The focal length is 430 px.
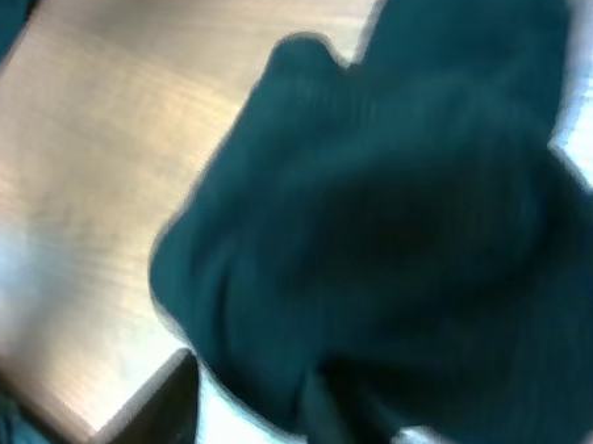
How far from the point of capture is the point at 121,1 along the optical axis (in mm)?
386

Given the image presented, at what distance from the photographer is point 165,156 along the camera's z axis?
375mm

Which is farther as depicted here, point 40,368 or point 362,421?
point 40,368

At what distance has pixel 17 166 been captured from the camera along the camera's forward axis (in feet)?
1.403

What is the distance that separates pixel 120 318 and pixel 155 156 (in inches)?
6.17

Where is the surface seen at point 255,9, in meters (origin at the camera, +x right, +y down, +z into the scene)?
(-0.034, -0.177, 0.350)

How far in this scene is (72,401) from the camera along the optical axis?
0.405 meters

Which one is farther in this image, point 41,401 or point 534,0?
point 41,401

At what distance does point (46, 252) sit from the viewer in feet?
1.363

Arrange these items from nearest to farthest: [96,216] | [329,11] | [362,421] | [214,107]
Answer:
[362,421] < [329,11] < [214,107] < [96,216]

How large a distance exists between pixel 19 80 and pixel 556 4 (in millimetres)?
483

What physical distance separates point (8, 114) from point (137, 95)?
6.82 inches

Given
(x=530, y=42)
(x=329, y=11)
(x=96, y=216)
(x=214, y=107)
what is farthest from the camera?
(x=96, y=216)

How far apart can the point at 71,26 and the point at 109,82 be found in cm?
7.9

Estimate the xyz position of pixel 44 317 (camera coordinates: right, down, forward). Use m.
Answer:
(-0.262, 0.099, 0.416)

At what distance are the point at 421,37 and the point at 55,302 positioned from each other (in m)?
0.406

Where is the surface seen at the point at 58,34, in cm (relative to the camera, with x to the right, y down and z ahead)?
(-24.4, -19.3, 40.9)

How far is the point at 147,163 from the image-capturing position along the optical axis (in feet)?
1.246

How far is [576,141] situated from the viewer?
0.955 ft

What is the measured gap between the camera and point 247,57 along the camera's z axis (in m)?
0.352

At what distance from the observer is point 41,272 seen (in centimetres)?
41.8

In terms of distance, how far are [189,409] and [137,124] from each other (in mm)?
349

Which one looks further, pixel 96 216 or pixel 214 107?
pixel 96 216
